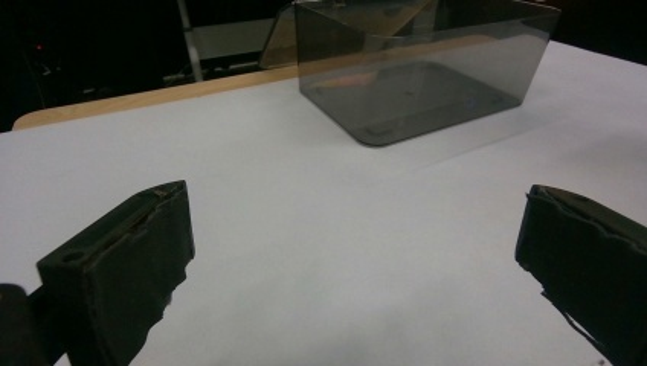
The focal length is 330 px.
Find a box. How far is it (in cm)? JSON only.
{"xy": [417, 64], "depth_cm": 26.8}
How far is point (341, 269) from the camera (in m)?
0.200
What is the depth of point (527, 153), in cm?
30.2
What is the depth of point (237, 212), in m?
0.238
